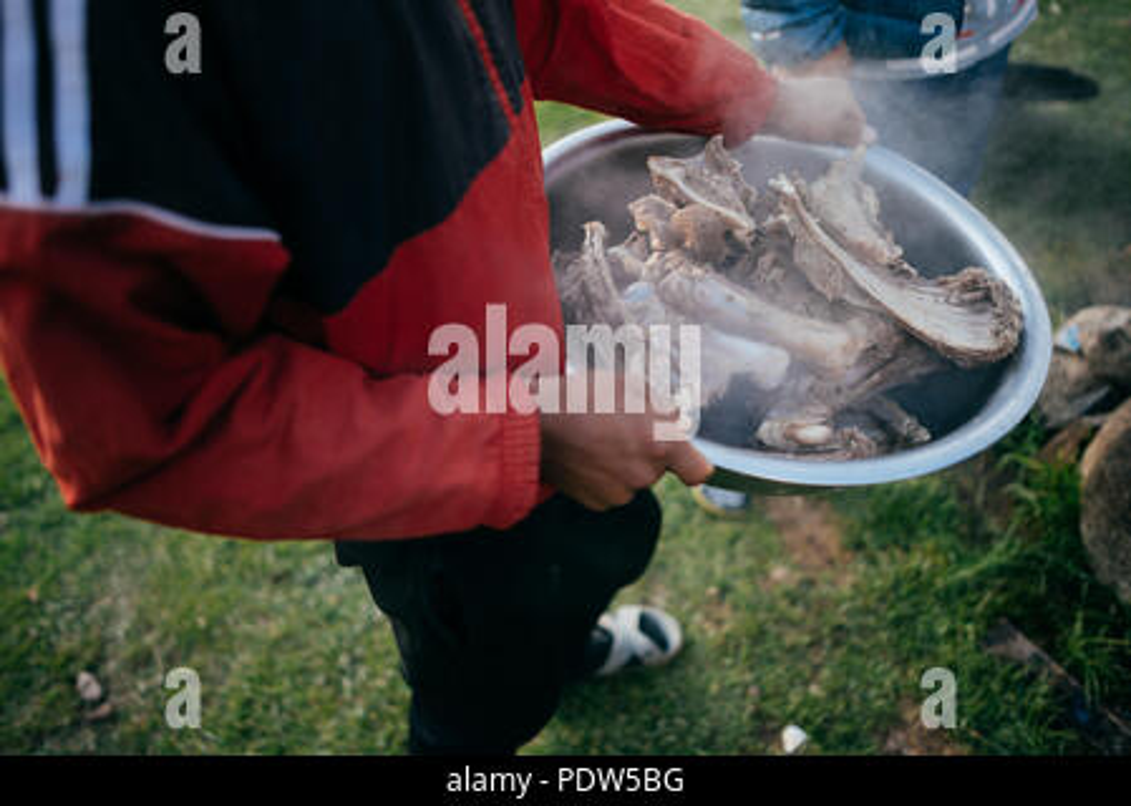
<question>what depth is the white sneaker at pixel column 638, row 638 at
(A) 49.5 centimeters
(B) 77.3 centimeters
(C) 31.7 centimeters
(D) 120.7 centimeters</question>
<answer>(D) 120.7 centimeters</answer>
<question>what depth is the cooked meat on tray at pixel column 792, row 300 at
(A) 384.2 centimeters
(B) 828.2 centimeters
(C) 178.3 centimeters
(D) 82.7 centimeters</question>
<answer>(D) 82.7 centimeters</answer>
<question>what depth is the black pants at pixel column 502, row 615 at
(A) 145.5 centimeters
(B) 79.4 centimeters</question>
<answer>(B) 79.4 centimeters</answer>
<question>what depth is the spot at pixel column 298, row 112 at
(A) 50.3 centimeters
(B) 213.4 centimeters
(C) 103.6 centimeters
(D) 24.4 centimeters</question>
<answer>(A) 50.3 centimeters</answer>
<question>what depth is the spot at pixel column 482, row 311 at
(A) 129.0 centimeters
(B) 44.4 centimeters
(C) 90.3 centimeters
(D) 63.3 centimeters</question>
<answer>(D) 63.3 centimeters</answer>
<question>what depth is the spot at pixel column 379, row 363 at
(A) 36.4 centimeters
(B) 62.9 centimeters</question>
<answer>(B) 62.9 centimeters</answer>
